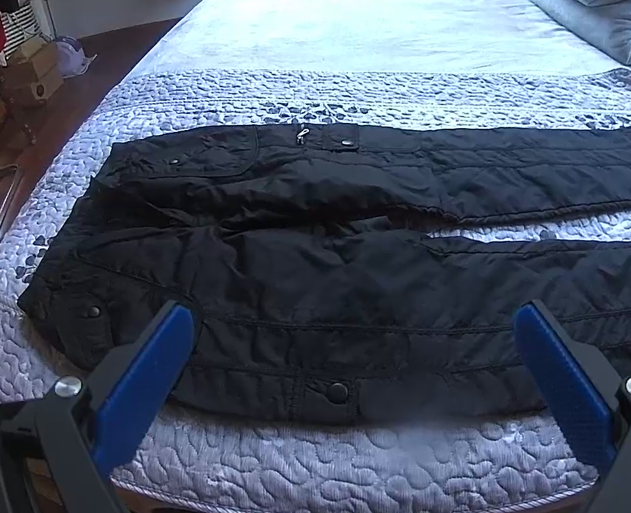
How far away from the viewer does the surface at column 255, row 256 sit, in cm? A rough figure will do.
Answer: 43
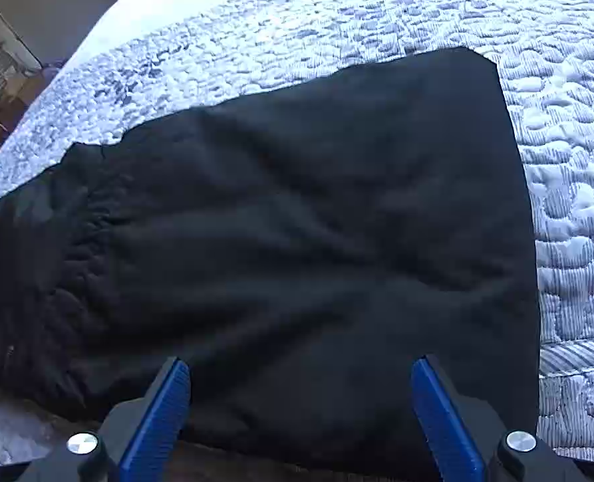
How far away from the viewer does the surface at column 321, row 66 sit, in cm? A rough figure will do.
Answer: 38
